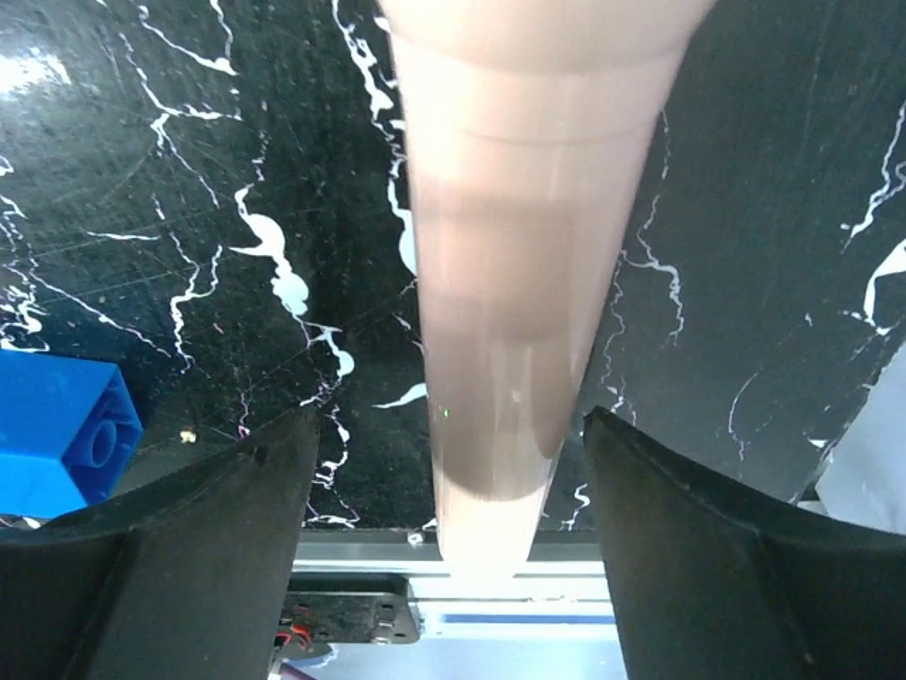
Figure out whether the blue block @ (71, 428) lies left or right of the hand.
Left
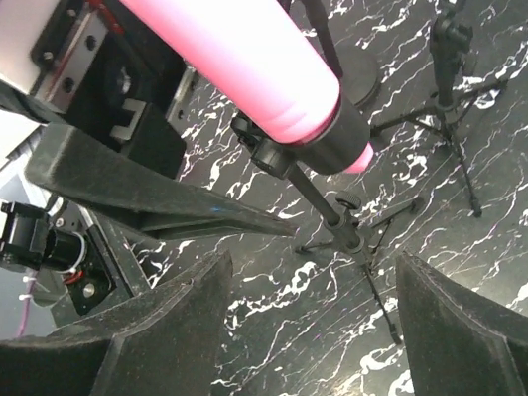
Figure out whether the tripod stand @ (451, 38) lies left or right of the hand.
Right
